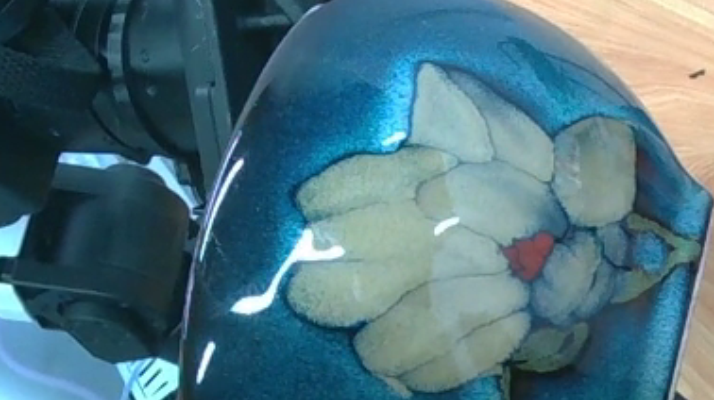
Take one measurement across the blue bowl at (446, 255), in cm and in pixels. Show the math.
Real size: about 7.4 cm
Edges: (199, 245), (681, 349)
Apparent size = sqrt((681 - 199)^2 + (349 - 245)^2) = 493 px
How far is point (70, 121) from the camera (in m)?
0.254
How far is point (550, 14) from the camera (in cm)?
49.1
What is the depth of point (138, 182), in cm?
39.8
